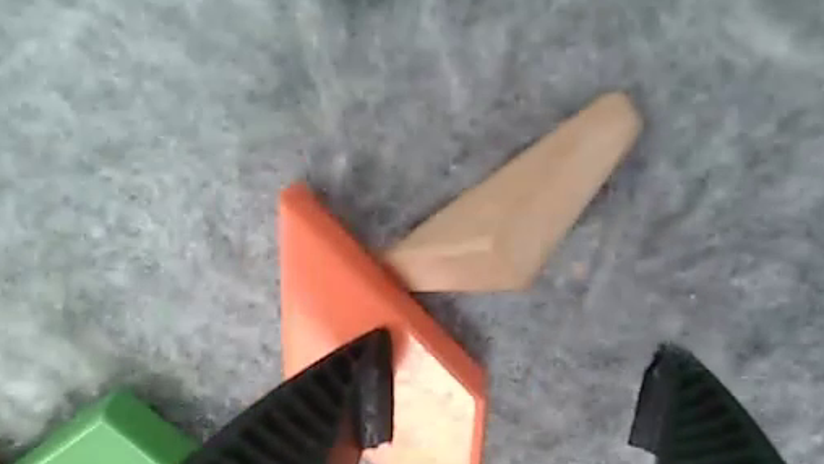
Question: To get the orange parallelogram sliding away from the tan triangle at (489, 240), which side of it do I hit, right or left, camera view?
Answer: right

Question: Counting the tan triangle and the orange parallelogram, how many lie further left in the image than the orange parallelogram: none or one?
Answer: none

